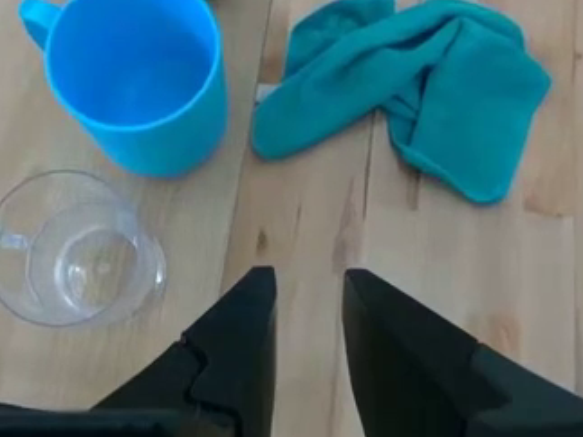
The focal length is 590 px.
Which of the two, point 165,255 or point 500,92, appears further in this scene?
point 500,92

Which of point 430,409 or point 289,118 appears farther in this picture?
point 289,118

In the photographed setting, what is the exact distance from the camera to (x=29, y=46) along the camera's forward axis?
40.8 centimetres

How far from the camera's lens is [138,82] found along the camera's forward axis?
1.126ft

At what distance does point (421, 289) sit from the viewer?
51.6 centimetres

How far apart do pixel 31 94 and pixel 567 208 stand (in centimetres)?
45.0

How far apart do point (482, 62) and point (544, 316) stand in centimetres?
22.6

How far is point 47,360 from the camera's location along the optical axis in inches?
14.00

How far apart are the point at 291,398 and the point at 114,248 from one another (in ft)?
0.700

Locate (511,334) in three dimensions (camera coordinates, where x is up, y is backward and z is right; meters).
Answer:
(-0.098, -0.510, 0.185)

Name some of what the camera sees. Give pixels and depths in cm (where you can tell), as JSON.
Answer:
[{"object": "clear glass cup", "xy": [67, 250]}, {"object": "blue mug", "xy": [134, 65], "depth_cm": 33.8}]

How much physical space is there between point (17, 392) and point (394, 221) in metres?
0.331

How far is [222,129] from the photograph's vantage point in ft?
1.141

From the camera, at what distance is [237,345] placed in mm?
74

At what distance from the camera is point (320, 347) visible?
0.505 meters

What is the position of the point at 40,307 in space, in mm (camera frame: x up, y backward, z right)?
(-55, -353, -155)

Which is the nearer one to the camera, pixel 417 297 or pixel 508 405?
pixel 508 405

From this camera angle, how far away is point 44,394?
1.151 feet
